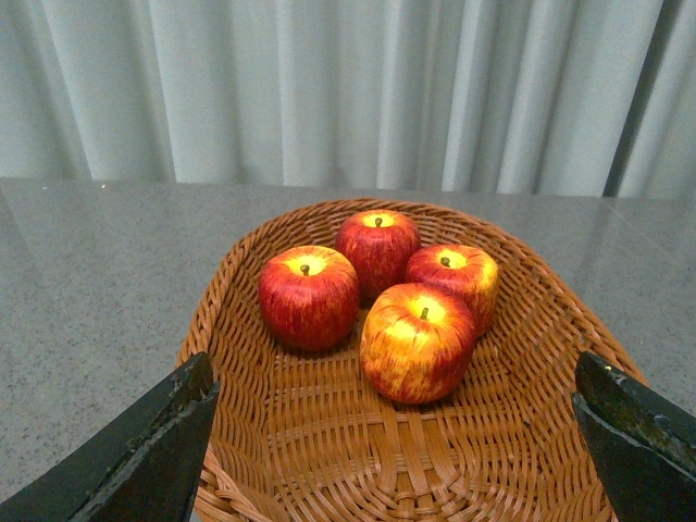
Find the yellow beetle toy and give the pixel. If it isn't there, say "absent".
absent
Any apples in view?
yes
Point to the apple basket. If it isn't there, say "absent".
(327, 458)
